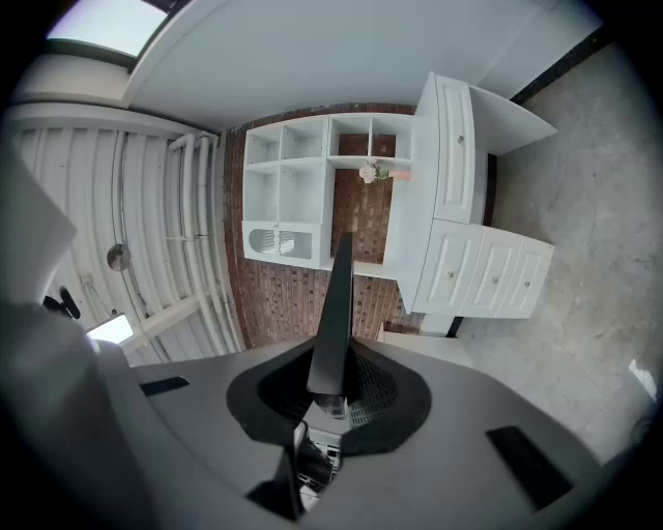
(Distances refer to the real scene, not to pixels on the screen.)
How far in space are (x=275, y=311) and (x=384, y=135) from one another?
6.547 ft

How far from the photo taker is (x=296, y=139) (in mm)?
1041

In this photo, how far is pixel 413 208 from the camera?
73.8cm

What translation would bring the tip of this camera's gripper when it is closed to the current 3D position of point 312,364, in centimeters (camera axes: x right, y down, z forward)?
(-0.5, 0.4, -2.9)

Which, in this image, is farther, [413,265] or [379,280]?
[379,280]

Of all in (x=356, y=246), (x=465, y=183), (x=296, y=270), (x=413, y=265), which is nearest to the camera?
(x=465, y=183)

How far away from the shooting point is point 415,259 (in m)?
0.643

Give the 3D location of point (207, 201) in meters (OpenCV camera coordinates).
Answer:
(-1.338, -0.640, 1.353)

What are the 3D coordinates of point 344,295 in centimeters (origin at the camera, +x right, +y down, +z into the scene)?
(0.8, 2.4, 11.0)

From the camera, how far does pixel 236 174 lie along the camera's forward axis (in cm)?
138.3

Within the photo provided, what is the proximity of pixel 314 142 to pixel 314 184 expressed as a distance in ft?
1.142

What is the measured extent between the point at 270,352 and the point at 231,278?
6.949 ft

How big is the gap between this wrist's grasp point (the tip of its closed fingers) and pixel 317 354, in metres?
0.025

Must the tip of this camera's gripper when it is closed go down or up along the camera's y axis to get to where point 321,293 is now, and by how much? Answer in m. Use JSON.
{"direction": "down", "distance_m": 0.259}

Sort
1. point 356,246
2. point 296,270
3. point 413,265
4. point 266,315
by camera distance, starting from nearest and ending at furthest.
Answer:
point 413,265 → point 356,246 → point 296,270 → point 266,315

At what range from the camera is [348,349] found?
0.087 metres

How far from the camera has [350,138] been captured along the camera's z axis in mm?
1022

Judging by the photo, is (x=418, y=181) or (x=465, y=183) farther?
(x=418, y=181)

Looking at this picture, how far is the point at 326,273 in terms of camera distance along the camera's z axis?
1422 mm

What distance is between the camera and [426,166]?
555mm

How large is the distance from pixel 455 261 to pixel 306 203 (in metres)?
1.078

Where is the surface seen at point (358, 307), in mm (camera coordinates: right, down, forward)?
(243, 442, 1439)

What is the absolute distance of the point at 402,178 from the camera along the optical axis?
2.728 feet

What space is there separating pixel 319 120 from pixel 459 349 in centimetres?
202.9

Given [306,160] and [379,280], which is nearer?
[306,160]

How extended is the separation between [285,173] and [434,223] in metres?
1.001

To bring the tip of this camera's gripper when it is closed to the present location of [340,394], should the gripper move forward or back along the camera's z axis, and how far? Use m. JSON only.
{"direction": "back", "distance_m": 0.042}
